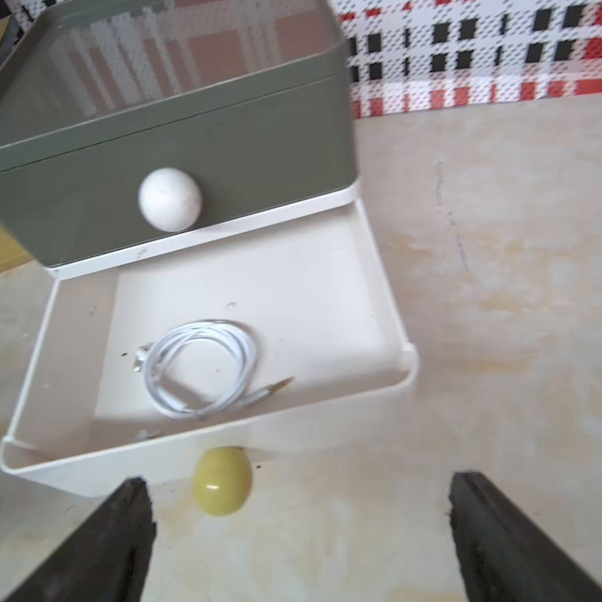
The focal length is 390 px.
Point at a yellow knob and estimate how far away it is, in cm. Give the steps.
Position in the image: (222, 475)
Endpoints: (193, 481), (251, 481)
Apparent size = 251 - 193 = 58 px
Physical size ≈ 2.7 cm
Distance = focal length × physical size / apparent size = 390 × 2.7 / 58 = 18.2 cm
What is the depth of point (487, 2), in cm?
44.1
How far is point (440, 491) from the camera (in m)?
0.256
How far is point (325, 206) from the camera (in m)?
0.230
